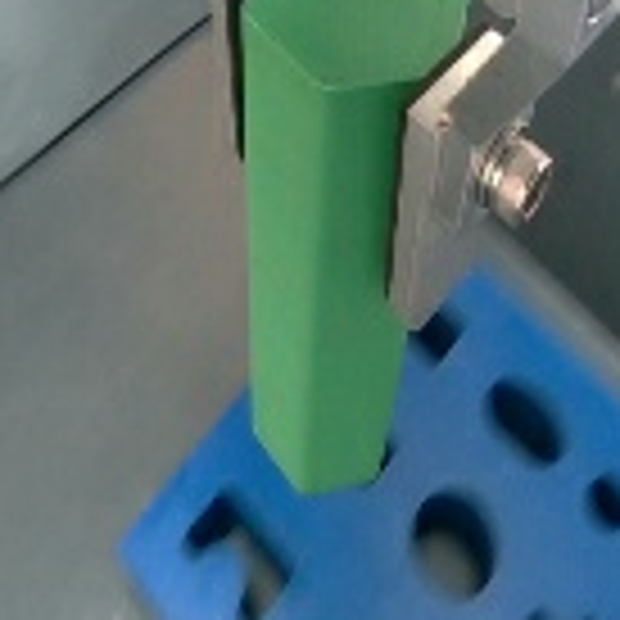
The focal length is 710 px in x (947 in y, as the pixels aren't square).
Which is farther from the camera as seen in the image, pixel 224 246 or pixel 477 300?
pixel 224 246

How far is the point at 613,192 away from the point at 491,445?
0.475 feet

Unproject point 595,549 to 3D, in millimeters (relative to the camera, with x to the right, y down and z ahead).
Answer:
(141, 89, 347)

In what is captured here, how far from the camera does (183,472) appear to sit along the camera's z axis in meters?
0.363

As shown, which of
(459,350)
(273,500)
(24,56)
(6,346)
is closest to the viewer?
(273,500)

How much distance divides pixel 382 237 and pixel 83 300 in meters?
0.371

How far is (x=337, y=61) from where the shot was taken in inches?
4.44

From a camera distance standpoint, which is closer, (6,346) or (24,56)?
(6,346)

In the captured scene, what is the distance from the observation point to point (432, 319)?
411 millimetres

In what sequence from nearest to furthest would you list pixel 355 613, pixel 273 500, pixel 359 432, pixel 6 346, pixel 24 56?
pixel 359 432 < pixel 355 613 < pixel 273 500 < pixel 6 346 < pixel 24 56

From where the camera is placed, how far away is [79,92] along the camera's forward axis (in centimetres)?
52.3

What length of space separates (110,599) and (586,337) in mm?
314

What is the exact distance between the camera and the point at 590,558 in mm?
344

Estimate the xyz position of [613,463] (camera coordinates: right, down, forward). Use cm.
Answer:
(15.8, 6.0, 36.5)

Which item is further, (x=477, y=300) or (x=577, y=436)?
(x=477, y=300)

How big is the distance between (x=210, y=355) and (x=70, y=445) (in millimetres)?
94

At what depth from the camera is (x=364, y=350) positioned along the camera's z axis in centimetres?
15.3

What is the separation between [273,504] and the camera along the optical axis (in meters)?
0.356

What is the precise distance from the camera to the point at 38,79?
51.0 centimetres

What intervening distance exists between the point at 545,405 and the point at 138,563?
0.221m

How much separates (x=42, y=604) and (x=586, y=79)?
0.378 metres

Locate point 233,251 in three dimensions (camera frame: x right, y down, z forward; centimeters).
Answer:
(-5.2, -3.0, 48.1)

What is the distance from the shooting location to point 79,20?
1.713ft
